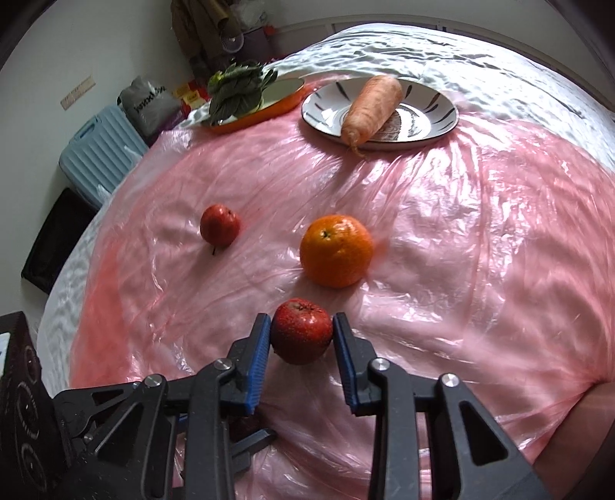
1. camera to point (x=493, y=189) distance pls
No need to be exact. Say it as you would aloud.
thirteen centimetres
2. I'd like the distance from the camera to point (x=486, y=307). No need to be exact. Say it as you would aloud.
ten centimetres
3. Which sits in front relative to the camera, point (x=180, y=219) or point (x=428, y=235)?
point (x=428, y=235)
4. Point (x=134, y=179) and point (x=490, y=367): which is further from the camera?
point (x=134, y=179)
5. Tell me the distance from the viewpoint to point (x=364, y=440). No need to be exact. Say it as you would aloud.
nine centimetres
